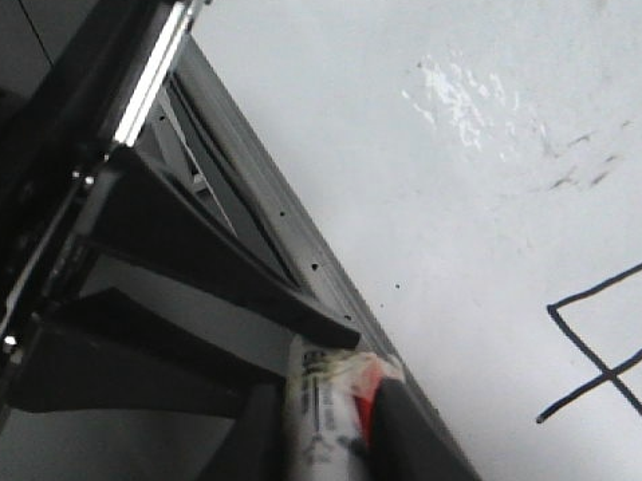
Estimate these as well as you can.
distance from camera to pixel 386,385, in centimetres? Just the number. 11.1
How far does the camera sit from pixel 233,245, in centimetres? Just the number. 15.2
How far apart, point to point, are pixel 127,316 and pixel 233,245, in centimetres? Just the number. 3.2
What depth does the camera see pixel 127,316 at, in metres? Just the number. 0.159
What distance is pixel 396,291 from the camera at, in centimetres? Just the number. 27.0
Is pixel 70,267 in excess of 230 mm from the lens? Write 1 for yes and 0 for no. 0
